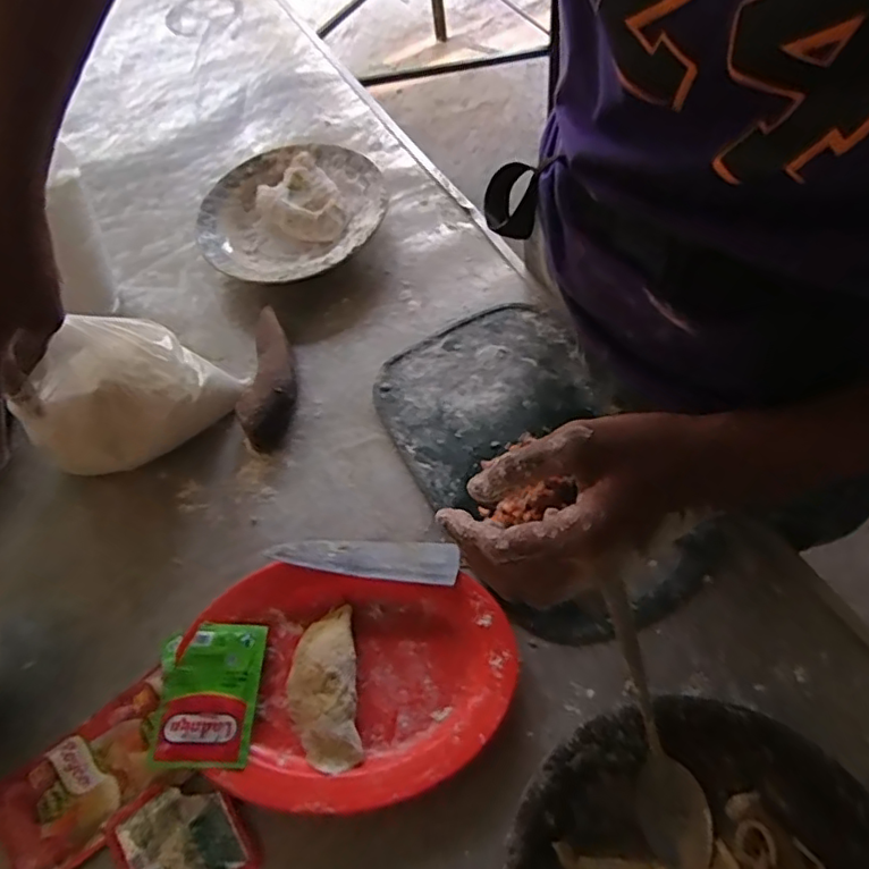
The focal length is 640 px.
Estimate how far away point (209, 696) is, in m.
0.432
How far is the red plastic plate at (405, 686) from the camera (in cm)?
43.2
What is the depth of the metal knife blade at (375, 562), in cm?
46.9
